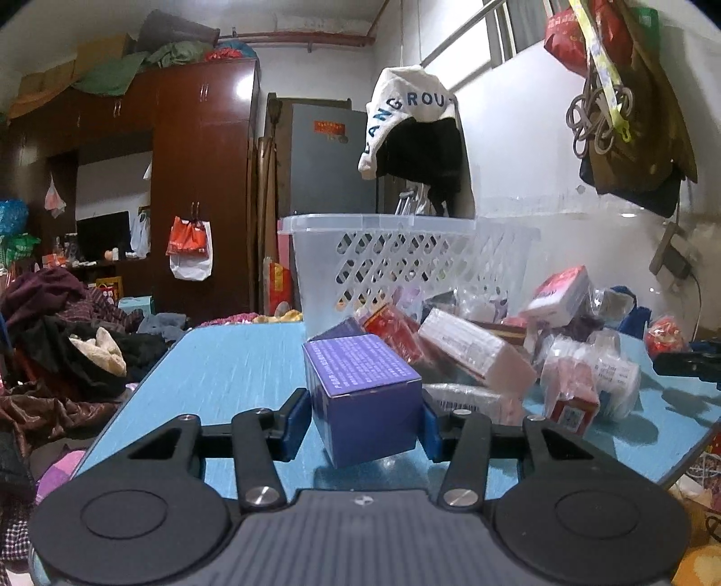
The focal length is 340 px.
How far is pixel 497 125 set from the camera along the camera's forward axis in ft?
3.699

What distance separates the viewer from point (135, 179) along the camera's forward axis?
2320 mm

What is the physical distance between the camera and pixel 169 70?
1.784 metres

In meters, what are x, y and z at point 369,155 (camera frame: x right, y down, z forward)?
(0.040, -0.699, 1.307)

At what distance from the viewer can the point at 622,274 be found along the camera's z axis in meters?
0.681

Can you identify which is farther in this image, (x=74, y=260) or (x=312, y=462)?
(x=74, y=260)

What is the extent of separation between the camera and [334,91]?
2.612 m

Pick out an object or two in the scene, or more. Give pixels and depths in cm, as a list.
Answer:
- blue table [235, 370]: 27.8 cm
- purple box [361, 388]: 11.7 cm
- white basket [383, 266]: 30.5 cm

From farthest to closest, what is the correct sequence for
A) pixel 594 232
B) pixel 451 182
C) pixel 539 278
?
pixel 451 182
pixel 539 278
pixel 594 232

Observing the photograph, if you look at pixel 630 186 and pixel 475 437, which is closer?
pixel 475 437

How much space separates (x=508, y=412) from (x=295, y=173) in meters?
2.781

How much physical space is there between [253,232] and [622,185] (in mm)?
2451

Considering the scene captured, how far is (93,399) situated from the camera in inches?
25.13

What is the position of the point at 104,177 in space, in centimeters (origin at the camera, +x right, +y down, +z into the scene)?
(-237.2, -132.3, 223.0)

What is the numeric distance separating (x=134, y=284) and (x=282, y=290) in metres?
1.229

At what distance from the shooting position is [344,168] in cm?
266.0

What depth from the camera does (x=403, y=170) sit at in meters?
1.388

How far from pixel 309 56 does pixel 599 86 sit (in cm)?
305.5
